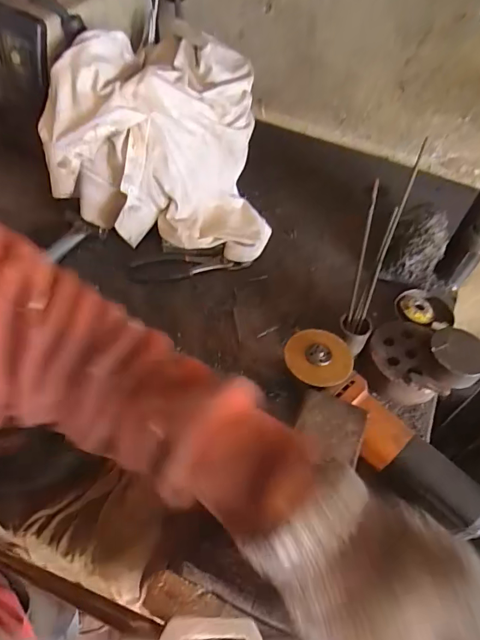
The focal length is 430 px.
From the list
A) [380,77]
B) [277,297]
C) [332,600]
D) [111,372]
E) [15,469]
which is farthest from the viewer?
[380,77]

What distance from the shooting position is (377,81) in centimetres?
82.4

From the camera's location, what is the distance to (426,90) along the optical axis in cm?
81.2

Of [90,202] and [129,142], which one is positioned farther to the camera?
[90,202]

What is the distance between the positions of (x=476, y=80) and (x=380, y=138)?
0.185 m

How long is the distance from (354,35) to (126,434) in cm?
81.1

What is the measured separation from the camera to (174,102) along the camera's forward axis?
609 mm

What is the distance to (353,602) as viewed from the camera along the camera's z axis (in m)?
0.176

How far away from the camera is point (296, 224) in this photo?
0.744 m

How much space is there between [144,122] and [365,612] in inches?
23.32

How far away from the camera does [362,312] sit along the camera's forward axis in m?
0.552

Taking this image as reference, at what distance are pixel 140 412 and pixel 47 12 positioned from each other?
2.166 ft

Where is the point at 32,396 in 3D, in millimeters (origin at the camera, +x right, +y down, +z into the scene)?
(-118, 44, 241)

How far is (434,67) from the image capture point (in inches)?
30.70

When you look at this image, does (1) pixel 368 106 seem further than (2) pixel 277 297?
Yes

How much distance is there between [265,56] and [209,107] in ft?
0.958

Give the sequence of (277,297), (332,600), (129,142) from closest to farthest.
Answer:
(332,600)
(129,142)
(277,297)

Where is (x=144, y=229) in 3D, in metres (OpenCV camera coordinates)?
(-0.144, -0.134, 0.662)

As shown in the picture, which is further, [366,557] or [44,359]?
[44,359]

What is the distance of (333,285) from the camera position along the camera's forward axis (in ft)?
2.326

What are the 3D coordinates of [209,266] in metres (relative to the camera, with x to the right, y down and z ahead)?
(-0.048, -0.080, 0.679)

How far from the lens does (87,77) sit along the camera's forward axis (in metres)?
0.590

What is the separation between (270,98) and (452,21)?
1.096 ft
